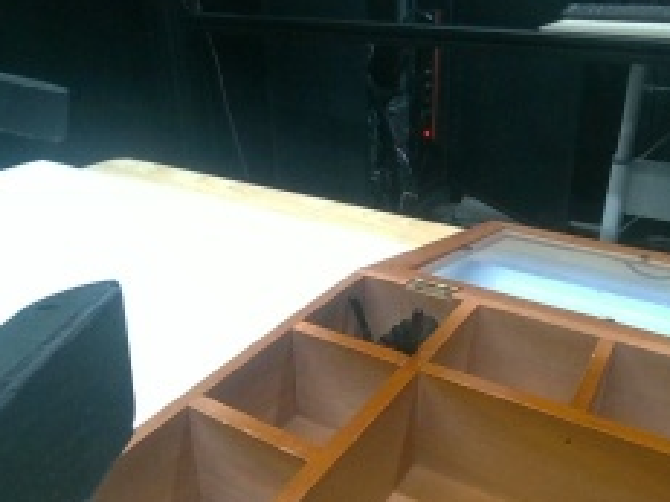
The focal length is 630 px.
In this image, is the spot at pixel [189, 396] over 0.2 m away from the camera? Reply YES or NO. YES.
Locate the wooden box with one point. [494, 439]
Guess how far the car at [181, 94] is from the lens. I'd need a view that shows the car, and this one doesn't.
